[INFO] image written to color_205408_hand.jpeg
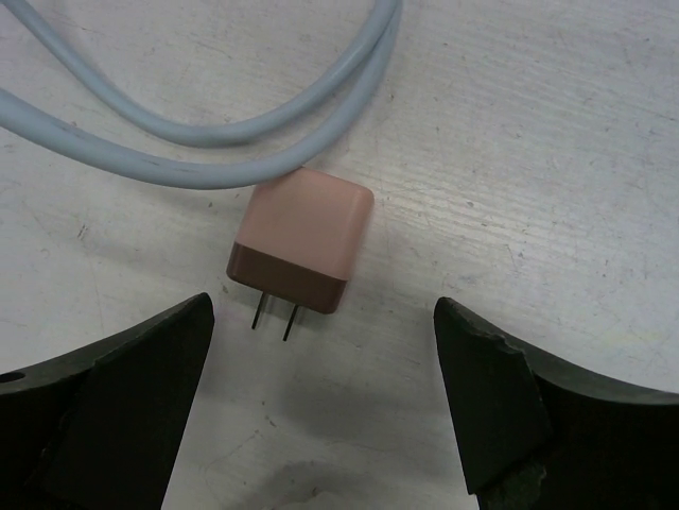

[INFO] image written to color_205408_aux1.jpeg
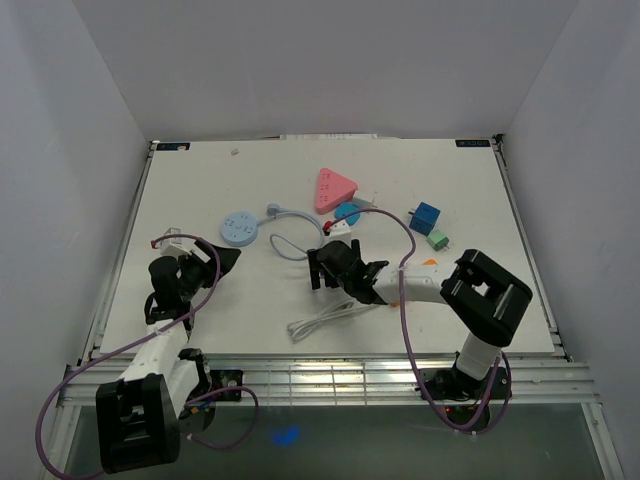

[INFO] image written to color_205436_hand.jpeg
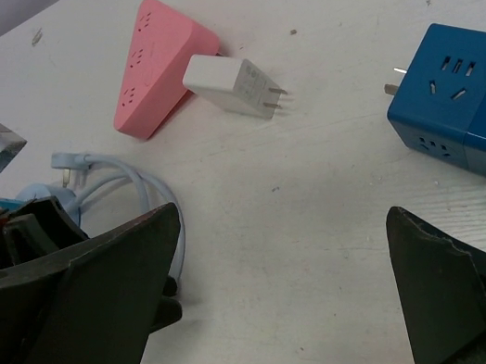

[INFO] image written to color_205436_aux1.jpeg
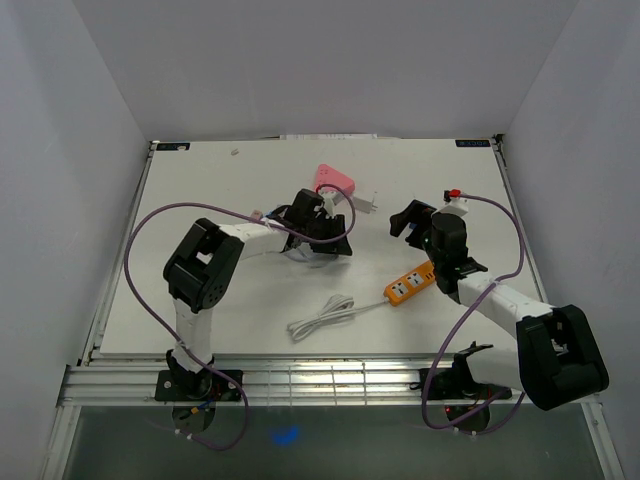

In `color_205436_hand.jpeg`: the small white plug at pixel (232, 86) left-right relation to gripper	left
